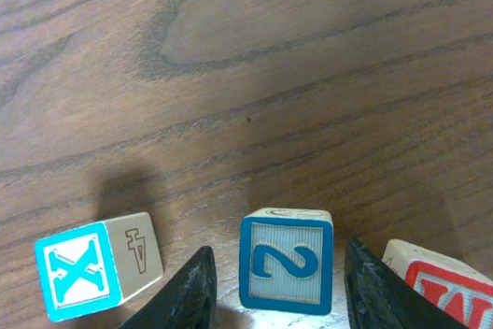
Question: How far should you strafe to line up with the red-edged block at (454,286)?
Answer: Right 2.1 inches.

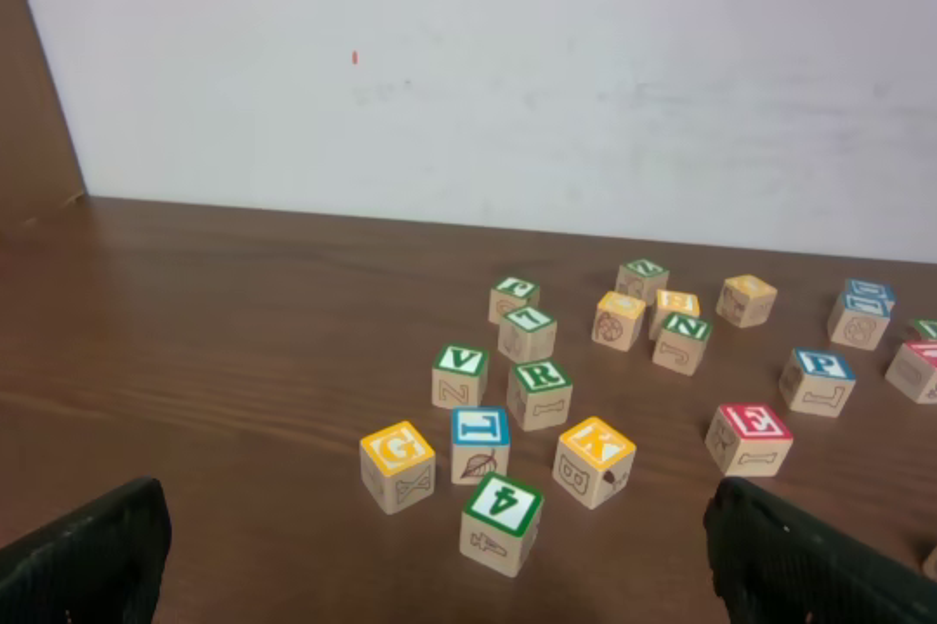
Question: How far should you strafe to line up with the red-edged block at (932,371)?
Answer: Right 12.8 inches.

